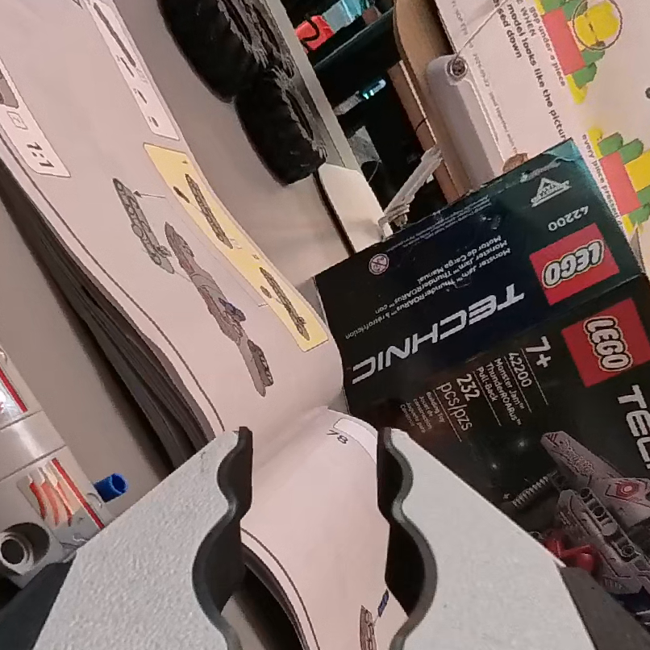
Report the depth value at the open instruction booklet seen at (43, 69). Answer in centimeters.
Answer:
21.9 cm.
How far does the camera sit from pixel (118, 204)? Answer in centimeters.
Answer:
21.1 cm.
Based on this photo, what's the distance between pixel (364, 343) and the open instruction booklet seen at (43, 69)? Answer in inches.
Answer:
7.0 in.
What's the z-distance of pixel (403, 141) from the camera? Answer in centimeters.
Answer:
180.5 cm.
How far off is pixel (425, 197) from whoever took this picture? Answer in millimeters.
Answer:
1837 mm.
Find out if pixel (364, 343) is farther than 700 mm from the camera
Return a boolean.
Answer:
False
